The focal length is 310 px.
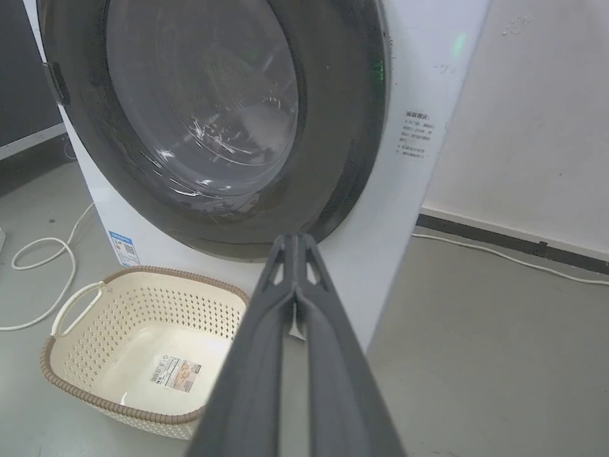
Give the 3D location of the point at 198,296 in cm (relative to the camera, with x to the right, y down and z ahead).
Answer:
(-20.6, 13.0, 58.8)

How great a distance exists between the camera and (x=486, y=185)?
847 millimetres

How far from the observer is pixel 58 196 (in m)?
1.004

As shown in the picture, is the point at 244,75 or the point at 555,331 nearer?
the point at 244,75

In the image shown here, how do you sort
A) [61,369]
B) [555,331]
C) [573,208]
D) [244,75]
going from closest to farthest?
[244,75]
[61,369]
[555,331]
[573,208]

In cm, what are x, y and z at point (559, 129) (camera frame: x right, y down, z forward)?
(58.2, -22.5, 71.6)

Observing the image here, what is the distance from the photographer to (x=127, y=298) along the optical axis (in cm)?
58.5

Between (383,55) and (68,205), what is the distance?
110.5cm

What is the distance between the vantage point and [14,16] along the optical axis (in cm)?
82.1

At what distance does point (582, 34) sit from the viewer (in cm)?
61.1

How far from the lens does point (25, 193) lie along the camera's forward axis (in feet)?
3.318

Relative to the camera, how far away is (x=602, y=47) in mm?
609

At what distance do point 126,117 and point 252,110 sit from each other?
0.210 m

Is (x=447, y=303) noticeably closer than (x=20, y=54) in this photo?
Yes

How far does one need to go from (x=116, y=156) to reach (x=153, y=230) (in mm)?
166

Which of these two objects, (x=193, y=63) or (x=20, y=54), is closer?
(x=193, y=63)

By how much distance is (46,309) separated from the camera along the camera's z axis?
2.143 feet

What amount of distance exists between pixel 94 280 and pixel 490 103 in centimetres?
104.2

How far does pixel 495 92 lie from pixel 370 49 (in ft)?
2.068

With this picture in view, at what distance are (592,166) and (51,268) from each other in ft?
4.421

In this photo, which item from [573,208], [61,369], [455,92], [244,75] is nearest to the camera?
[455,92]

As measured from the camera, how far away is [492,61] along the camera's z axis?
0.693 m

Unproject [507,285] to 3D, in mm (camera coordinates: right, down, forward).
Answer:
(519, 146, 815)
